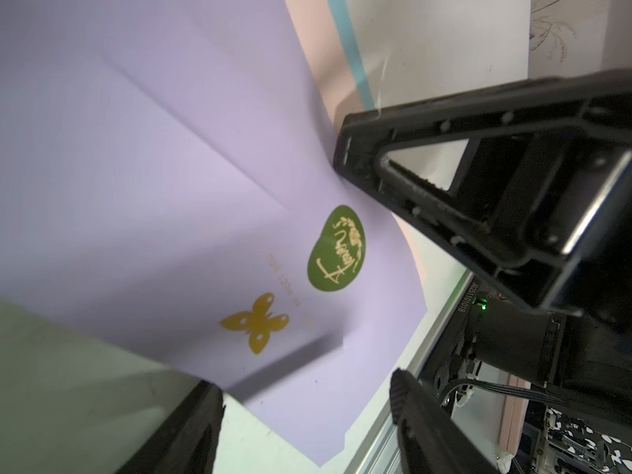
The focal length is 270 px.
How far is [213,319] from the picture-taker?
89 millimetres

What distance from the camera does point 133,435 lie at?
78mm

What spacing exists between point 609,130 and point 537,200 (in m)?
0.020

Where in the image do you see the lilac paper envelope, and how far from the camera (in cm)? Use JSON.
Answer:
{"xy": [100, 164], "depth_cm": 6.2}

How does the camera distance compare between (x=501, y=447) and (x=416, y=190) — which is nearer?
(x=416, y=190)

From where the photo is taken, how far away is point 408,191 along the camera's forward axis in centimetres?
9.0

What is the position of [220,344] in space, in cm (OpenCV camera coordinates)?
(-3.3, 3.5, 9.3)

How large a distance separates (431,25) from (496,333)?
0.249 m

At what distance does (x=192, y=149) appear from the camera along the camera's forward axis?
72 mm

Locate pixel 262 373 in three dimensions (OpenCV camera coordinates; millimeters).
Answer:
(-22, 51, 108)

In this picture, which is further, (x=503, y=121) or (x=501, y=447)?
(x=501, y=447)

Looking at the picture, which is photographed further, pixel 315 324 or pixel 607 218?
pixel 315 324

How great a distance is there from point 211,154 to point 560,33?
551 mm

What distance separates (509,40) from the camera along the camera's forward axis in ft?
0.947

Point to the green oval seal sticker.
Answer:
(336, 248)

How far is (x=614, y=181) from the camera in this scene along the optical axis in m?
0.067

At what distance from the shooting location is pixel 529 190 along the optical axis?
0.261 ft

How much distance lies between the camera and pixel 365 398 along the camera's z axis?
0.168 metres

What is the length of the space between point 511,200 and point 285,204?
7.3cm
